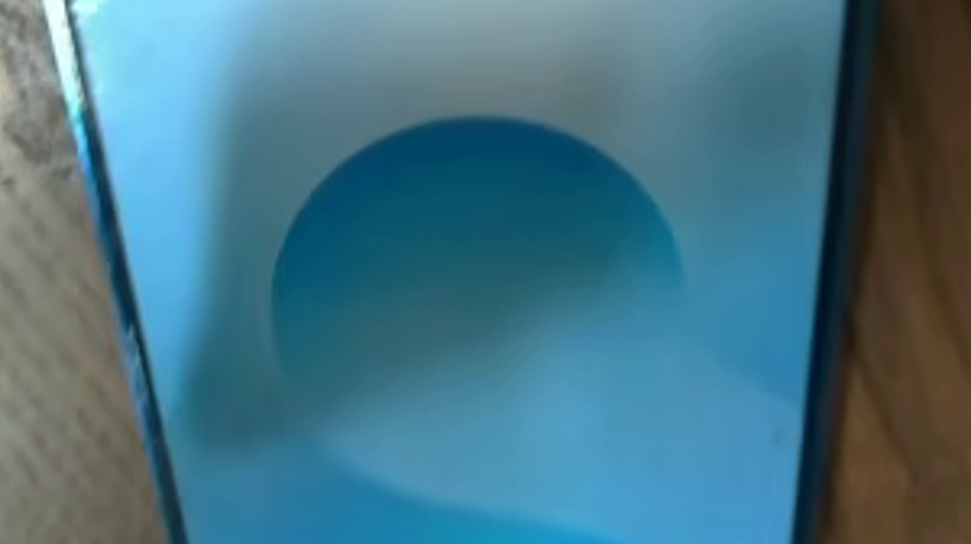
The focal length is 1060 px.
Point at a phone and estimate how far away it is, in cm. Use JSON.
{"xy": [467, 27], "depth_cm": 9.9}
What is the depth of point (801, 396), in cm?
12.0
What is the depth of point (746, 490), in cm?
12.5
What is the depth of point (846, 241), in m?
0.11
